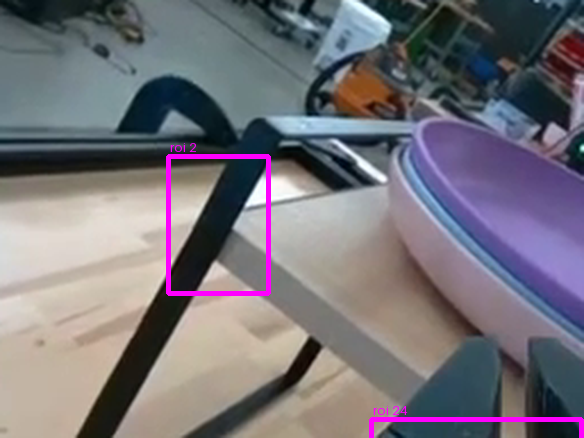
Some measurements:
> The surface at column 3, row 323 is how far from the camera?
about 0.385 meters
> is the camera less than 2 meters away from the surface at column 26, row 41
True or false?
false
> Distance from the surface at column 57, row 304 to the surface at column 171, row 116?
about 0.338 meters
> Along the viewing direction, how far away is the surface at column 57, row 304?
about 0.416 meters
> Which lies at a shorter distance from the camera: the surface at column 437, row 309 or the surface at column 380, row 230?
the surface at column 437, row 309
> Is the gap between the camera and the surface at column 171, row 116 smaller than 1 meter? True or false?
true
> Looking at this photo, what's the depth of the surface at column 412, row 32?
about 5.265 meters
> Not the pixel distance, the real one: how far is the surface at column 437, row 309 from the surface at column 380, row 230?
about 0.050 meters
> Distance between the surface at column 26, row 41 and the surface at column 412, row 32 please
about 2.699 meters
